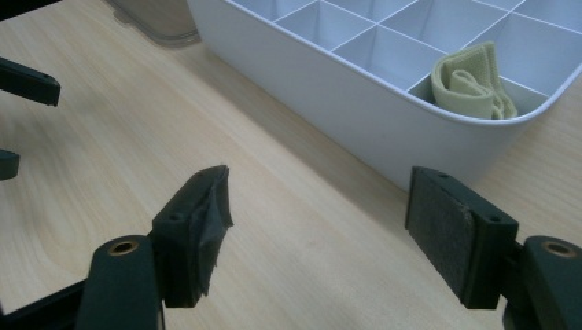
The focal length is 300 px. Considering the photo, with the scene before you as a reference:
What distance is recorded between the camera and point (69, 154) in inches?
9.46

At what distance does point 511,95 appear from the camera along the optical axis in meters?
0.185

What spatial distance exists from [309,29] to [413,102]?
0.163 m

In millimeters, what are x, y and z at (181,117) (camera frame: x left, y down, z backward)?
(94, -41, -259)

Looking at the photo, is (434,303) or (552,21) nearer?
(434,303)

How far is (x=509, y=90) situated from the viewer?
18.5 cm

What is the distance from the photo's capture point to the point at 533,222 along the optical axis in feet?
0.596

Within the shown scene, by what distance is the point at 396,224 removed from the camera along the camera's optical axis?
0.612 feet

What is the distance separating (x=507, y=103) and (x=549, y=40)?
0.293ft

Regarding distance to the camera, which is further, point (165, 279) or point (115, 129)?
point (115, 129)

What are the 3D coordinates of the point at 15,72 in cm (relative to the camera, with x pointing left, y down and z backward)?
(19.8, -6.7, -21.4)

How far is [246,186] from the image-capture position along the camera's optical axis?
0.211 metres

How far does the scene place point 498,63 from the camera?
0.805 feet

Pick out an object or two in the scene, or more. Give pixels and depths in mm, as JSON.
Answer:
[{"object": "strap", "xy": [472, 87], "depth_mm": 163}]

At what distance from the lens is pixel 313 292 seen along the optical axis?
16.6 cm

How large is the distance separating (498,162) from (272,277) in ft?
0.574

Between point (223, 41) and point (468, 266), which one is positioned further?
point (223, 41)

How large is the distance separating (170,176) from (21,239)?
10.2 centimetres
